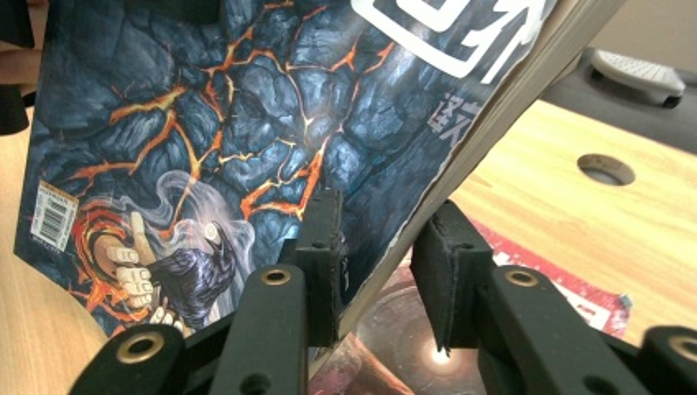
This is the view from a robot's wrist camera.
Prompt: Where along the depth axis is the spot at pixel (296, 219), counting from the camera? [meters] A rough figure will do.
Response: The z-distance from the camera to the spot at pixel (296, 219) is 0.13 meters.

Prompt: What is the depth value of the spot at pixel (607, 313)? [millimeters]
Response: The spot at pixel (607, 313) sits 204 millimeters from the camera.

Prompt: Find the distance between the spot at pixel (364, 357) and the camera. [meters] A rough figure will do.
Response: In this image, the depth of the spot at pixel (364, 357) is roughly 0.20 meters.

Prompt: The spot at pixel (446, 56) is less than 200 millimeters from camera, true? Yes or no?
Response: yes

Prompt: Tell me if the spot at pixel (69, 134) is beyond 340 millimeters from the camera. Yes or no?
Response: no

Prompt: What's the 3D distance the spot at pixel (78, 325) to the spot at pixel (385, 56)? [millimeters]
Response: The vector from the spot at pixel (78, 325) to the spot at pixel (385, 56) has a length of 267 millimeters.

